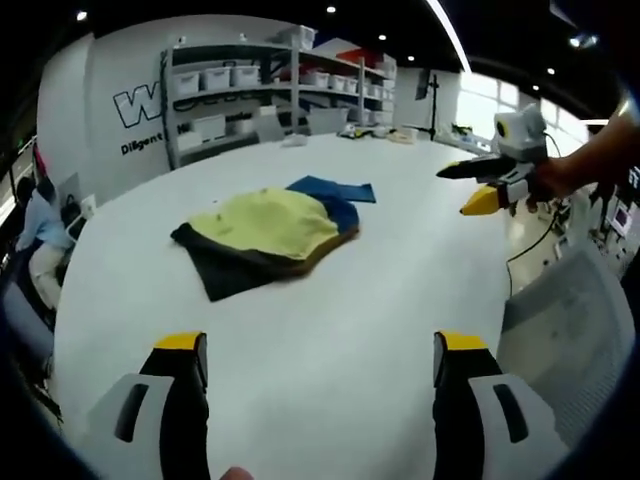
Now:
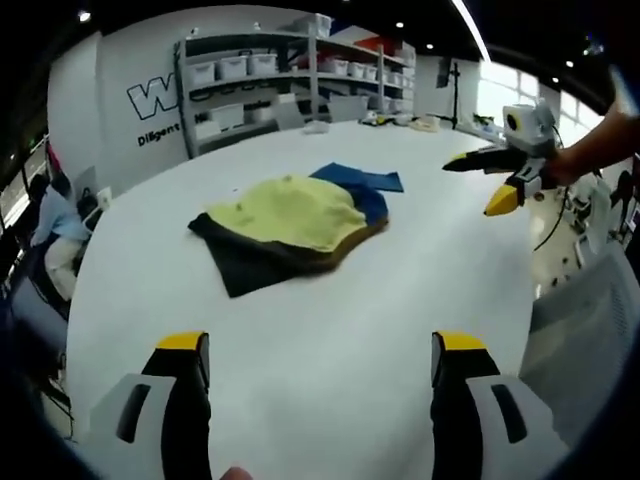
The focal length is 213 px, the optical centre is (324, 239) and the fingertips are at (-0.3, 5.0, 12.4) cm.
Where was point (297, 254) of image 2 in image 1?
[273, 261]
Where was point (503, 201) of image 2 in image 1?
[480, 201]
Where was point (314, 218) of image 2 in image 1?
[289, 228]
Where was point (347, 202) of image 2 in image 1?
[320, 213]
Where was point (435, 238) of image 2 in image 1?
[405, 245]
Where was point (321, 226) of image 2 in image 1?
[295, 235]
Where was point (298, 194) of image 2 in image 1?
[274, 205]
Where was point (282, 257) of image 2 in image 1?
[260, 264]
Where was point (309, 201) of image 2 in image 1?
[284, 212]
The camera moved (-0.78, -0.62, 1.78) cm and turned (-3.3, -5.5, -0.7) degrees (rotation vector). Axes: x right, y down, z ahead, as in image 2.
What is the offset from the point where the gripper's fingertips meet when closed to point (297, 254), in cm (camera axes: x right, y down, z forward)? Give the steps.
In image 1: (273, 261)
Lens distortion: small
Corrected for the turn = (273, 261) rotated by (3.3, 5.5, 0.7) degrees = (294, 248)
Parallax in y = 248 - 254 = -6 px, too small to triangulate
Estimated depth: about 26.3 cm
Right of the camera = (x - centre x) * depth / focal length = (297 - 324) * 26.3 / 213 = -3.3 cm
Down from the camera = (y - centre y) * depth / focal length = (254 - 239) * 26.3 / 213 = 1.9 cm
Offset = (right, down, depth) - fingertips = (-3.3, 1.9, 26.3) - (-0.3, 5.0, 12.4) = (-3.0, -3.1, 13.9) cm
Between the fingers? no
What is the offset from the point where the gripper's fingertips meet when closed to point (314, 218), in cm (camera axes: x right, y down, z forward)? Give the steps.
In image 1: (289, 228)
Lens distortion: small
Corrected for the turn = (289, 228) rotated by (3.3, 5.5, 0.7) degrees = (310, 216)
Parallax in x = 310 - 314 = -4 px, too small to triangulate
Estimated depth: about 30.1 cm
Right of the camera = (x - centre x) * depth / focal length = (314 - 324) * 30.1 / 213 = -1.4 cm
Down from the camera = (y - centre y) * depth / focal length = (218 - 239) * 30.1 / 213 = -3.0 cm
Offset = (right, down, depth) - fingertips = (-1.4, -3.0, 30.1) - (-0.3, 5.0, 12.4) = (-1.1, -8.0, 17.7) cm
Between the fingers? no
